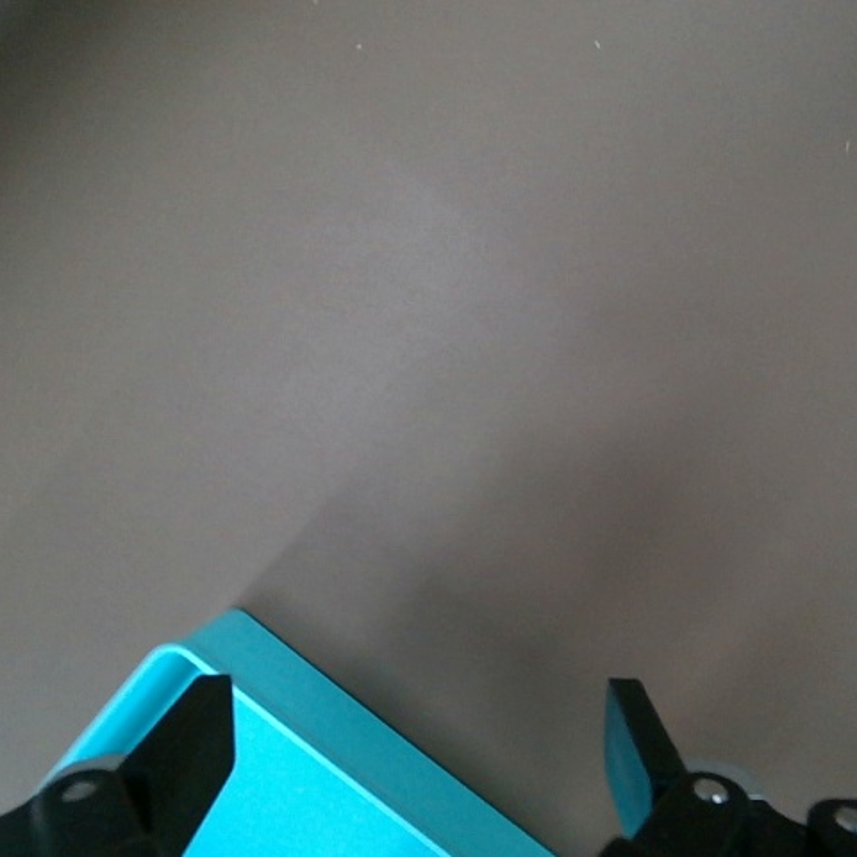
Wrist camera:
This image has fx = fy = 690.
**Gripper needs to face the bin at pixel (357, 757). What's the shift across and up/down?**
51 mm to the left / 136 mm down

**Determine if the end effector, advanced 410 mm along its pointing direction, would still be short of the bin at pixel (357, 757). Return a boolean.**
False

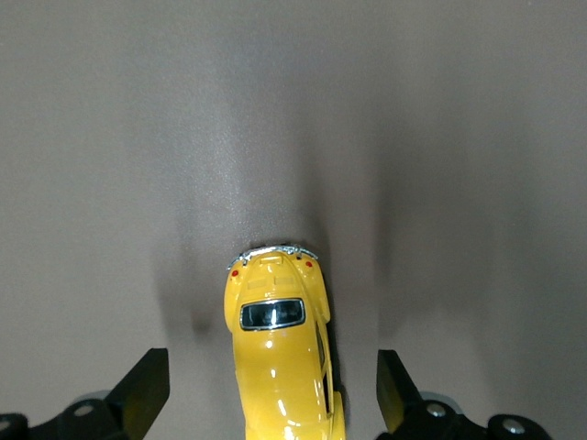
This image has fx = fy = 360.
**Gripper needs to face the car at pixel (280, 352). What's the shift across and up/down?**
4 mm to the right / 15 mm up

